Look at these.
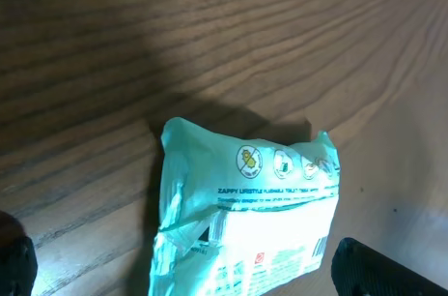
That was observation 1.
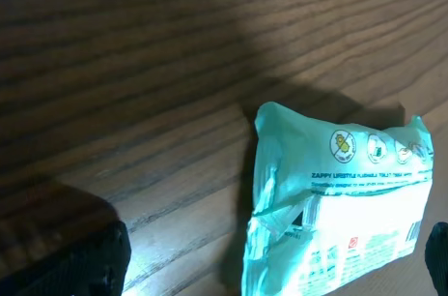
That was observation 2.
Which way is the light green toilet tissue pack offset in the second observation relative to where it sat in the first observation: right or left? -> Right.
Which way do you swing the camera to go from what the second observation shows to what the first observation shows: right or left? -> Right.
